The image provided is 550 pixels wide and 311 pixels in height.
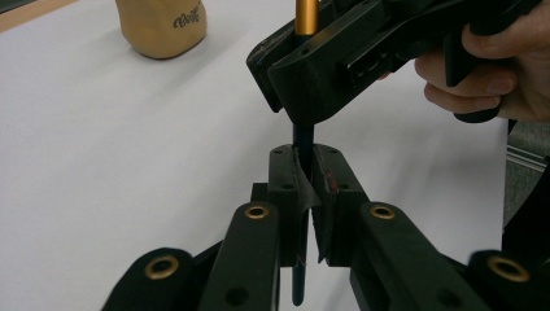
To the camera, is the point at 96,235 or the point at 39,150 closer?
the point at 96,235

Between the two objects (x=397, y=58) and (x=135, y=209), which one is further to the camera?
(x=135, y=209)

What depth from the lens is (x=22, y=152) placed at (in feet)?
0.686

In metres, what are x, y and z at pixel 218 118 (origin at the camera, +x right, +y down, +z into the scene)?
(-0.048, -0.031, 0.237)

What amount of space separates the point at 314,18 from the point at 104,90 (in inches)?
9.22

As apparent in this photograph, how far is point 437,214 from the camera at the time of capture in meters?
0.188

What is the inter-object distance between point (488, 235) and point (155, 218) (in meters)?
0.215

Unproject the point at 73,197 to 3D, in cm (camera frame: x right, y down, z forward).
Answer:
(-13.5, 2.8, 18.7)

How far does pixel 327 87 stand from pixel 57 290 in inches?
6.95

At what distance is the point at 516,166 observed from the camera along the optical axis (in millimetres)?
995

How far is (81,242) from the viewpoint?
6.63 inches

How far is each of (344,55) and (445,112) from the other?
0.686ft

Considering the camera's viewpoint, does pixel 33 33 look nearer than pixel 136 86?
No

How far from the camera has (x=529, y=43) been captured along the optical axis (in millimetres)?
106

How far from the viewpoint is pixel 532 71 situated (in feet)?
0.465

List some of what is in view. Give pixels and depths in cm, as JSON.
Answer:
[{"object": "pouch", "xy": [161, 26], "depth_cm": 25.6}]

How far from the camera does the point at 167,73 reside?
10.74 inches

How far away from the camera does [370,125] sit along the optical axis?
0.781 feet
